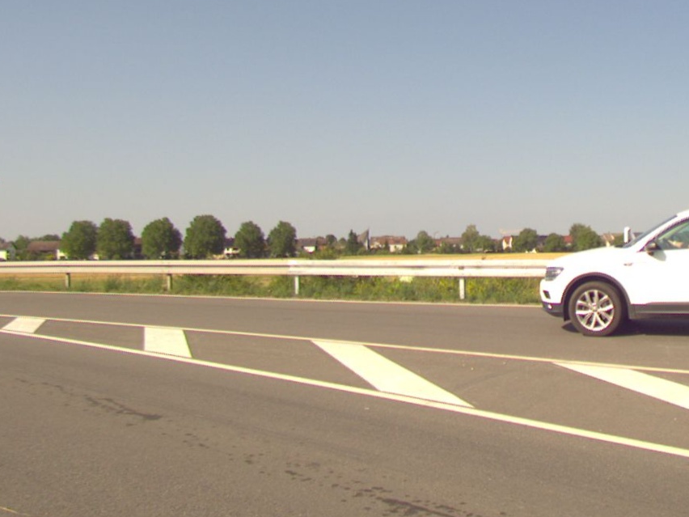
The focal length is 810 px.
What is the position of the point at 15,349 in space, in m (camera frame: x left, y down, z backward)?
(4.00, 1.08, -11.01)

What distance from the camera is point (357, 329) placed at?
37.9 feet

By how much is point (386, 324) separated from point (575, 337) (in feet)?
10.5

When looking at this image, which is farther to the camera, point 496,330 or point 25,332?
point 25,332

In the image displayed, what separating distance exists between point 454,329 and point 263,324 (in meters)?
3.11

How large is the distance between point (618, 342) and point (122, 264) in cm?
1476

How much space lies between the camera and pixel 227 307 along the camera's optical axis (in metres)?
16.2

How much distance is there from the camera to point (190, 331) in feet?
40.5

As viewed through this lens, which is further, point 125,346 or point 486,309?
point 486,309

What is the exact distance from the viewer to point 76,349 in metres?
10.7

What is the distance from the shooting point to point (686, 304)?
30.2ft

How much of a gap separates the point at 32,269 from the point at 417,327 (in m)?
15.5

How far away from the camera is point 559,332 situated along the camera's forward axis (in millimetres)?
10411

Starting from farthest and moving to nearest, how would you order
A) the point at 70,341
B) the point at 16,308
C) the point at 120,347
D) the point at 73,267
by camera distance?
1. the point at 73,267
2. the point at 16,308
3. the point at 70,341
4. the point at 120,347

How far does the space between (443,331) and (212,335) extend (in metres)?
3.17

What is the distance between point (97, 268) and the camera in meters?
22.0

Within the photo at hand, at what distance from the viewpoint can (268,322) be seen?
1295 cm

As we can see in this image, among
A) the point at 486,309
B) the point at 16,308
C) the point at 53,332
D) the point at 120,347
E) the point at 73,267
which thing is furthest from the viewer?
the point at 73,267

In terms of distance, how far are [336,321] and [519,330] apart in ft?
10.4

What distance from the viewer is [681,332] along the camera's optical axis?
9283mm

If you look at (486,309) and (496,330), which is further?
(486,309)

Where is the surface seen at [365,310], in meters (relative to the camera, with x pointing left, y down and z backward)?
(-0.43, 0.89, -14.73)

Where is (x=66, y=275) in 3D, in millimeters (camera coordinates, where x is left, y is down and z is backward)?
(7111, 385, -22832)
